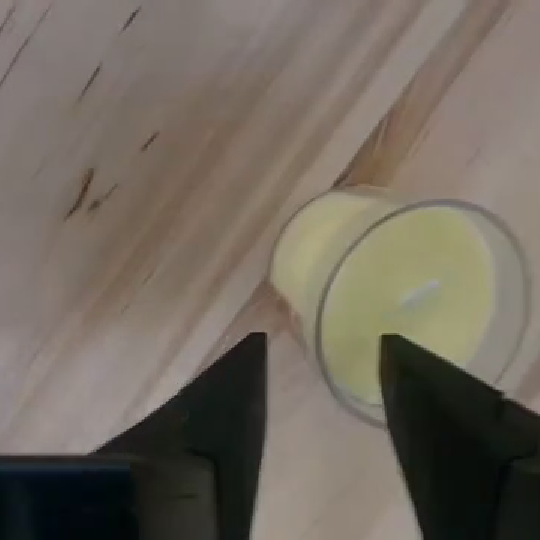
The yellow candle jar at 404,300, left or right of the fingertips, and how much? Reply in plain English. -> The arm's lateral step to align the jaws with the yellow candle jar at 404,300 is 1.7 cm right.
